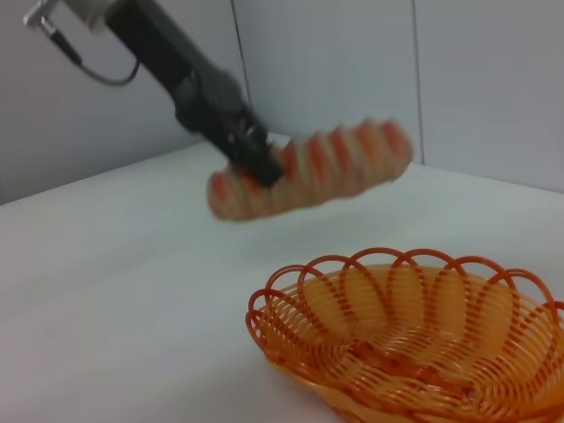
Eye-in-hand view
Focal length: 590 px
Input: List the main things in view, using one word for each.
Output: Gripper, bread, basket, table, wall
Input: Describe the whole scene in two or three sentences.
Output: A dark robot gripper reaches in from the upper left, holding a blurry, bread-like object with orange and pale stripes. Below it to the right, an orange woven basket with a looped rim sits on a white table. Plain pale walls or panels stand behind the table.
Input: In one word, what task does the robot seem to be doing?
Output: Placing
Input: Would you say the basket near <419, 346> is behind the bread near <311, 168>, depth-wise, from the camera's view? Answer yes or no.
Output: No.
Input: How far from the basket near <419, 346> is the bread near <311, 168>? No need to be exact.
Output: 14 centimeters.
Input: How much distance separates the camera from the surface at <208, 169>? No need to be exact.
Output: 84 centimeters.
